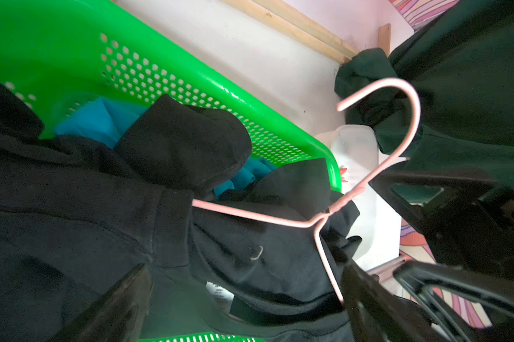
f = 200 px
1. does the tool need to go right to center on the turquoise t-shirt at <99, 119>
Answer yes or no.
No.
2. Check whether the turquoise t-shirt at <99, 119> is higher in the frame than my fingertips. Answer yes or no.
Yes.
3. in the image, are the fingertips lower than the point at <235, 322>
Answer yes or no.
No.
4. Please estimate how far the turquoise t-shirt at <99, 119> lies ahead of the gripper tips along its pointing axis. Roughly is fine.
9 cm.
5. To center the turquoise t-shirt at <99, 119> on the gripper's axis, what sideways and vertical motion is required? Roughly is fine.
Left 11 cm / up 5 cm.
